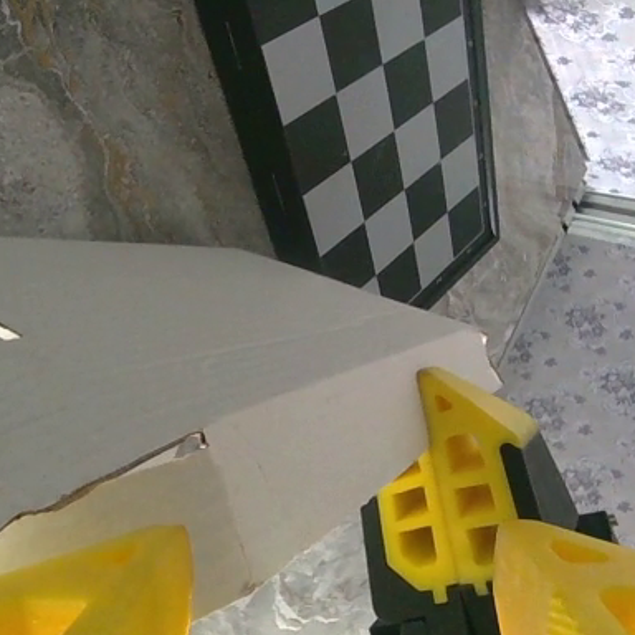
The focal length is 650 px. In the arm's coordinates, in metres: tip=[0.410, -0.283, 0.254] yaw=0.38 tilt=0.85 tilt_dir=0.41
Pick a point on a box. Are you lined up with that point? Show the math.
Box: pixel (116, 386)
Where the gripper would land, going straight down: (138, 418)
Offset right in the image: about 0.006 m (measured in the arm's xy plane; from this camera angle, the point appears left of the landing spot)
Offset up in the image: about -0.002 m
Image right, in the arm's axes = (cos(yaw), sin(yaw)) = (cos(0.38), sin(0.38)) = (0.929, 0.371)
Image up, in the arm's axes = (-sin(yaw), cos(yaw)) = (-0.371, 0.929)
Move = offset right * image right + offset up * image up = 0.006 * (0.929, 0.371) + (-0.002) * (-0.371, 0.929) = (0.006, 0.000) m
New position = tip + move = (0.410, -0.283) + (0.006, 0.000) = (0.416, -0.283) m
Distance to move = sqrt(0.006^2 + 0.000^2) = 0.006 m
Lined up (within 0.02 m)? 0.006 < 0.02, so yes
